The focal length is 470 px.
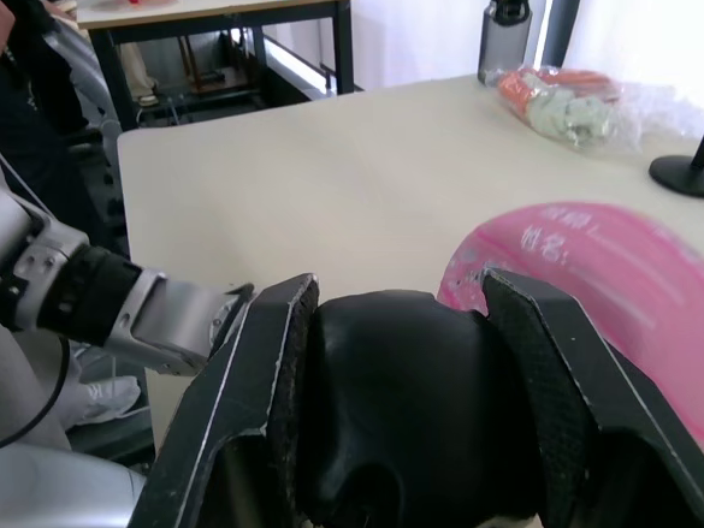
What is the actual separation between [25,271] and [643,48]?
1.03 metres

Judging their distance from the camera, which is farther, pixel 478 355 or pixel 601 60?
pixel 601 60

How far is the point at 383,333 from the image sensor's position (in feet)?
0.26

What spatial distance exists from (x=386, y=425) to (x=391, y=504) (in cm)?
1.0

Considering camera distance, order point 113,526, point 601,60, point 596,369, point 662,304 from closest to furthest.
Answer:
point 596,369 → point 662,304 → point 113,526 → point 601,60

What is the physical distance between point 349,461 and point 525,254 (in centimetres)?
23.7

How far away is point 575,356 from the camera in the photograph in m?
0.06

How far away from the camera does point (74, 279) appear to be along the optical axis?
290 millimetres

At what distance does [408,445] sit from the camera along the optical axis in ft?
0.22

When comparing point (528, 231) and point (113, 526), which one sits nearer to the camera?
point (528, 231)

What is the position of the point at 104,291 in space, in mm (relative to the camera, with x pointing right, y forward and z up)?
(-158, 297, -18)

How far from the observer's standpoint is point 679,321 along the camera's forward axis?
9.45 inches

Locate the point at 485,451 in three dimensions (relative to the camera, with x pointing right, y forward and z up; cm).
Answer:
(1.9, 6.8, -2.7)

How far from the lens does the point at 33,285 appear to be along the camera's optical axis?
279 millimetres

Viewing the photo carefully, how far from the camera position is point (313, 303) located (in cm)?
9.5

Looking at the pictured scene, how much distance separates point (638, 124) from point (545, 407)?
715mm

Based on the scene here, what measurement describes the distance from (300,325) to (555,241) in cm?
22.9

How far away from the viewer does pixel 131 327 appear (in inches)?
11.81

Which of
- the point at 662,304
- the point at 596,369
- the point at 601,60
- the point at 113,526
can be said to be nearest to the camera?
the point at 596,369

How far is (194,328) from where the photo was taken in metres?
0.32

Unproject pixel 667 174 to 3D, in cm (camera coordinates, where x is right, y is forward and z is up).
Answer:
(42.5, 61.7, 12.0)

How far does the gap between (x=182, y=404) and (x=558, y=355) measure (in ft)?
0.17

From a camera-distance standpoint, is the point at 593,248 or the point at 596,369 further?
the point at 593,248
